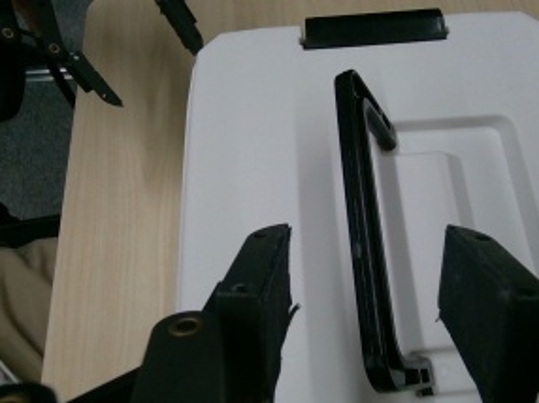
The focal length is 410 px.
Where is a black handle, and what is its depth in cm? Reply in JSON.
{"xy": [396, 371], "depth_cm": 11.2}
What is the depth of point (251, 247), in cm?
8.7
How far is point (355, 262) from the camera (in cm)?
11.9
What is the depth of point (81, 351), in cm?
28.9
